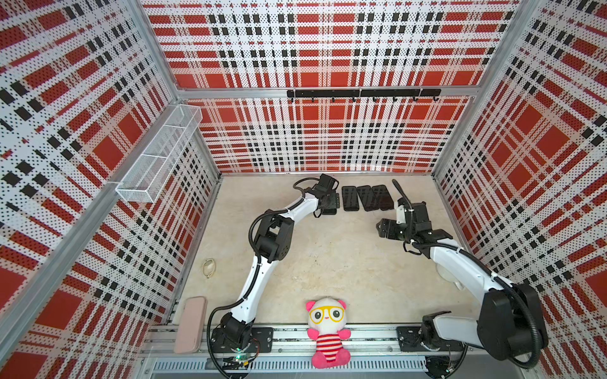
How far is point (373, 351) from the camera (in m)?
0.732
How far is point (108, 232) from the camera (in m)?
0.628
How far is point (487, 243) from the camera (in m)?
0.914
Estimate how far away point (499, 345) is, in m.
0.419
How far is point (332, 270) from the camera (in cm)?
90.1
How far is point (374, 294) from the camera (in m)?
0.847
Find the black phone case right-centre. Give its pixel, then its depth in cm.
(367, 195), 112.1 cm
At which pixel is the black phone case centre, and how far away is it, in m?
(350, 193), 1.131 m
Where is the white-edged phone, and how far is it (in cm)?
(383, 195), 115.7 cm
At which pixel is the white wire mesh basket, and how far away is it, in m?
(143, 182), 0.693 m
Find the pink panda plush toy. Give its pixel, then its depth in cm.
(327, 315), 72.2 cm
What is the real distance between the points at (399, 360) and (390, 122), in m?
0.914
